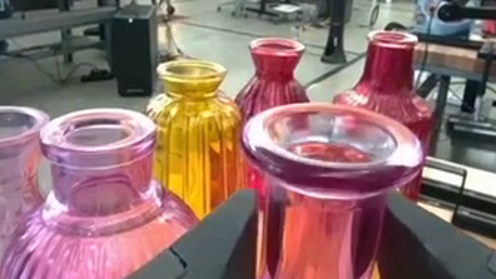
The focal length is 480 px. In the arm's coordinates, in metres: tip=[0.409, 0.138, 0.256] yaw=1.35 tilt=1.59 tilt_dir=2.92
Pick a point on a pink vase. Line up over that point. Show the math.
Pink vase: at (322, 257)
Spot straight below the gripper: (322, 210)
Offset right in the picture ≈ -0.002 m
Offset up in the picture ≈ -0.016 m
Picture right, in the arm's axes = (cos(yaw), sin(yaw)) = (cos(1.35), sin(1.35)) = (0.219, 0.976)
Picture up, in the arm's axes = (-sin(yaw), cos(yaw)) = (-0.976, 0.219)
Move = offset right × picture right + offset up × picture up = -0.002 × (0.219, 0.976) + (-0.016) × (-0.976, 0.219) = (0.015, -0.005) m
New position = tip + move = (0.409, 0.138) + (0.015, -0.005) = (0.424, 0.133) m
Length of the move = √(0.015² + (-0.005)²) = 0.016 m
Already lined up (within 0.02 m)? 0.016 < 0.02, so yes
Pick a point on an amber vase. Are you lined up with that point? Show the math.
Amber vase: at (195, 131)
Spot straight below the gripper: (322, 210)
Offset right in the picture ≈ -0.051 m
Offset up in the picture ≈ 0.132 m
Picture right, in the arm's axes = (cos(yaw), sin(yaw)) = (cos(1.35), sin(1.35)) = (0.219, 0.976)
Picture up, in the arm's axes = (-sin(yaw), cos(yaw)) = (-0.976, 0.219)
Move = offset right × picture right + offset up × picture up = -0.051 × (0.219, 0.976) + 0.132 × (-0.976, 0.219) = (-0.140, -0.021) m
New position = tip + move = (0.409, 0.138) + (-0.140, -0.021) = (0.269, 0.117) m
Length of the move = √((-0.140)² + (-0.021)²) = 0.142 m
Lined up (within 0.02 m)? 0.142 ≥ 0.02, so no
